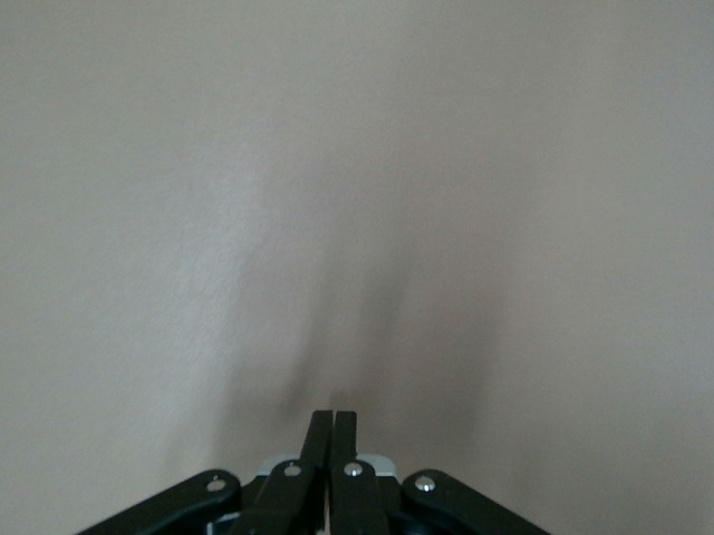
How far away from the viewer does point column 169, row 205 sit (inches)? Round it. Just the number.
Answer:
8
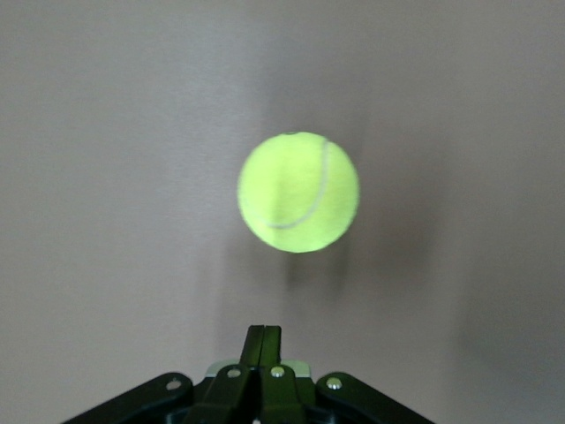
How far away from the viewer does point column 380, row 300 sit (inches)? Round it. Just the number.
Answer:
9
